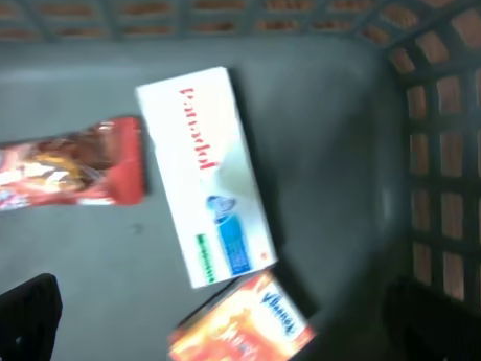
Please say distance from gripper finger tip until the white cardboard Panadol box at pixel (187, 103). The fingertips are 12.3 centimetres from the white cardboard Panadol box at pixel (187, 103).
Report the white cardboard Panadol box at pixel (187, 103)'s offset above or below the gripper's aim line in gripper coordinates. The up/down move of the end effector in its own frame that lines it up with the white cardboard Panadol box at pixel (187, 103) is 2.3 centimetres up.
